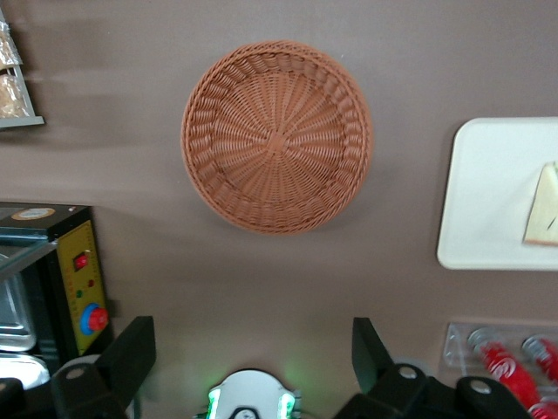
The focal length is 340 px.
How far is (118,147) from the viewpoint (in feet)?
1.93

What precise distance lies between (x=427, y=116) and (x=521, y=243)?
0.29 m

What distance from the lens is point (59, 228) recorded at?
539 mm

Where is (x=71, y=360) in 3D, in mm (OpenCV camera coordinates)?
(-372, 260, 596)

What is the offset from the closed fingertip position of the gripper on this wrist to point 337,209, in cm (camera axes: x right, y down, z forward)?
(10.2, -5.9, 37.8)

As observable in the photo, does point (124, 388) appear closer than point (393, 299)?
Yes

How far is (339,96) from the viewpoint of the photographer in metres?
0.51

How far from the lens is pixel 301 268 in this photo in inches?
25.42

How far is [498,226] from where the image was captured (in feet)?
1.95

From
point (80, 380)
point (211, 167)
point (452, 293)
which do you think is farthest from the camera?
point (452, 293)

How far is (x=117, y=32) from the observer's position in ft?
1.73

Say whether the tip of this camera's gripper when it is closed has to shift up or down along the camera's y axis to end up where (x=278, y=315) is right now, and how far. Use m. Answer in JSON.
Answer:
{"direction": "down", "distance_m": 0.153}

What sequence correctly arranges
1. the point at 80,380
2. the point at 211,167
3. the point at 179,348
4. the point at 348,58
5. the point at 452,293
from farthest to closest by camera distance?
the point at 179,348, the point at 452,293, the point at 211,167, the point at 348,58, the point at 80,380

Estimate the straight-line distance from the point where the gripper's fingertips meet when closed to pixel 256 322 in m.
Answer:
0.56

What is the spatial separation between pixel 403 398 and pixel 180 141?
21.93 inches

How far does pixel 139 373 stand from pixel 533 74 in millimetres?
643

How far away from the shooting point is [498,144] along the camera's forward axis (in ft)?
1.79

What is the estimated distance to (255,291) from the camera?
2.196 feet

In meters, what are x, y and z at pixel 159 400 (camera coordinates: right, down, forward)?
(-0.282, 0.432, 0.780)

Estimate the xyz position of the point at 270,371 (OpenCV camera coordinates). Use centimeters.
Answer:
(-2.3, 34.2, 73.3)

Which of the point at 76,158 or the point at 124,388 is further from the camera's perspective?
the point at 76,158

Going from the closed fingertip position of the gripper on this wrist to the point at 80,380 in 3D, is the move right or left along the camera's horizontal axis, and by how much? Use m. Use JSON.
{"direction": "left", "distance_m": 0.048}

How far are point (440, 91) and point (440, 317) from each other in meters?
0.42

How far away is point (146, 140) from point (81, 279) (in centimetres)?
27.4

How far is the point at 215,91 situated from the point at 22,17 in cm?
32.7

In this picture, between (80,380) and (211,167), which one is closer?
(80,380)

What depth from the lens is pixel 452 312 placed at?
65.8 centimetres
